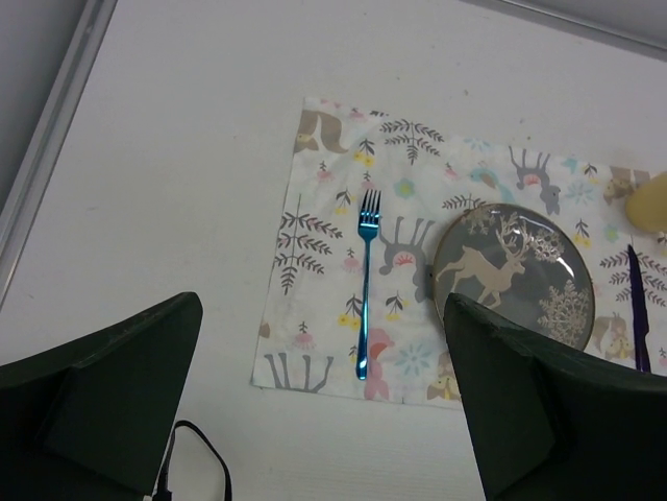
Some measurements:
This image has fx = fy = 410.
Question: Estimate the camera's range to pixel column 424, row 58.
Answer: 559 millimetres.

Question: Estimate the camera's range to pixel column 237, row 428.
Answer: 404 millimetres.

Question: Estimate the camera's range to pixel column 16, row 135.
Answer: 477 millimetres.

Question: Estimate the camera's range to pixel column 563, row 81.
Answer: 596 millimetres.

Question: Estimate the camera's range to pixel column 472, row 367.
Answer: 120 millimetres.

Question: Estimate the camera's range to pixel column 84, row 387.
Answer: 83 millimetres.

